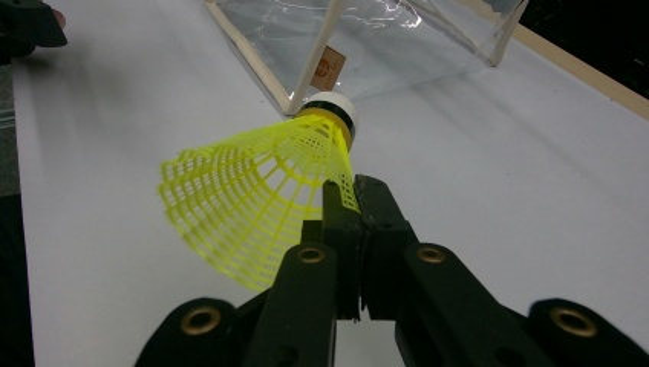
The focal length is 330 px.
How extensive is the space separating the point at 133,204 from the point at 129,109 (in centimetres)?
8.9

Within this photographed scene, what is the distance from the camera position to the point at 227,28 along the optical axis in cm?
32.4

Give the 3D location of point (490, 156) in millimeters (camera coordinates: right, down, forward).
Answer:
(132, -21, 264)

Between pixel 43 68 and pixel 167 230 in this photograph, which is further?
pixel 43 68

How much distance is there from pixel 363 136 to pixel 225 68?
0.457 ft

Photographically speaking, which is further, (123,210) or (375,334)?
(123,210)

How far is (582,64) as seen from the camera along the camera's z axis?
0.427m

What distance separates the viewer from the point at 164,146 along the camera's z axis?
229 mm

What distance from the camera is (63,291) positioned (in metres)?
0.163

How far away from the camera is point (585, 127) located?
304 mm

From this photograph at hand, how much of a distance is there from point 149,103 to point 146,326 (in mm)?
168

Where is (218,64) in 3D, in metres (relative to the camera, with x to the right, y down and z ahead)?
(-0.094, -0.105, 0.295)

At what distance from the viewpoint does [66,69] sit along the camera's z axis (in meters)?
0.265

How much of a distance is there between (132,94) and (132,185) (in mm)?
92

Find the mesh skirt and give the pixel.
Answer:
[253, 210]

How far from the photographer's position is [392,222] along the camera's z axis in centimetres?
7.7

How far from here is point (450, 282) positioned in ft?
0.204

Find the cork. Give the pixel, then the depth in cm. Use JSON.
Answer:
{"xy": [332, 107], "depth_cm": 10.7}
